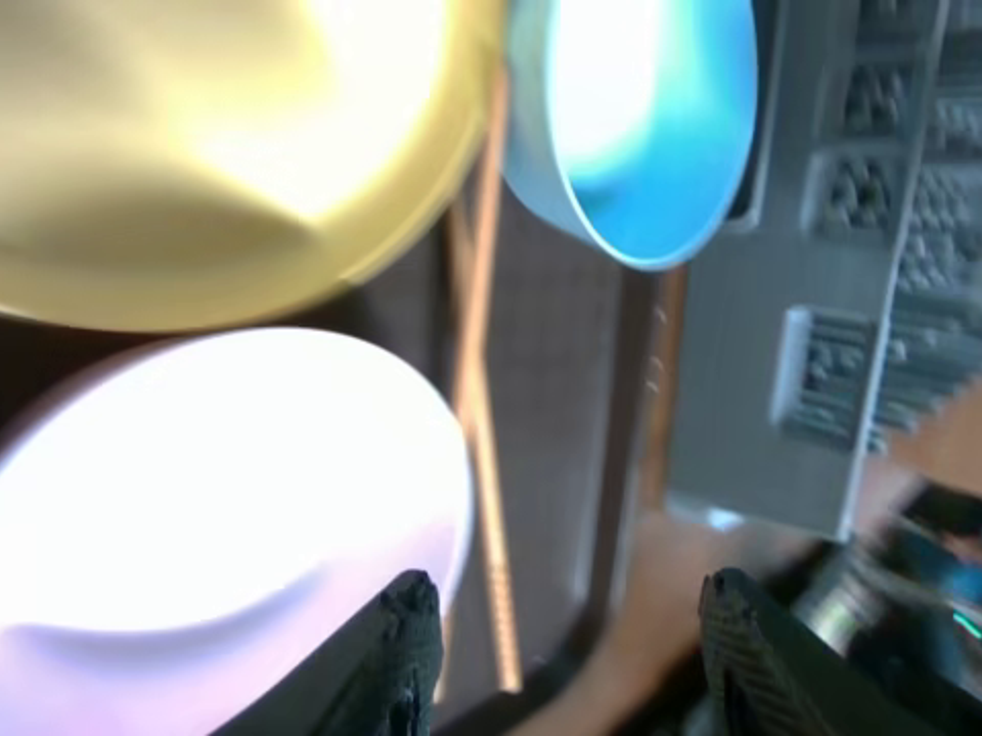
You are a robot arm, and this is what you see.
Is the blue bowl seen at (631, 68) beyond where the jaws end up after a 10 centimeters advance along their pointing direction?
=> Yep.
How should I move — left/right, up/down — so the gripper aims at the blue bowl?
=> It needs 2.7 centimeters right and 6.4 centimeters up.
